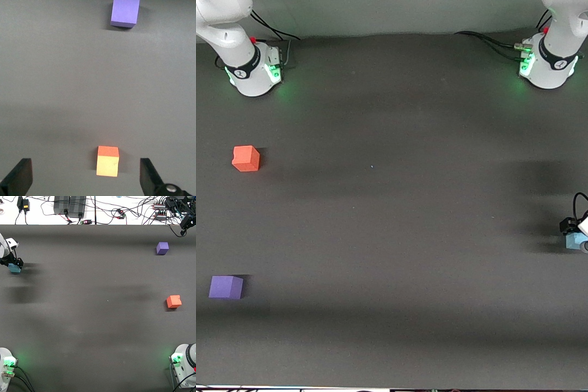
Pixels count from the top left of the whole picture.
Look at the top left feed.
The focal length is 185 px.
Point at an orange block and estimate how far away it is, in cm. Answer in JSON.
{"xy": [108, 161], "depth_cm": 51.5}
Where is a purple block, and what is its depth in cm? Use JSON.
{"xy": [125, 10], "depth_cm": 43.2}
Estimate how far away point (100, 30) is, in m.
0.50
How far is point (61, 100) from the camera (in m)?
0.55
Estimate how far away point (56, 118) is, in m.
0.56
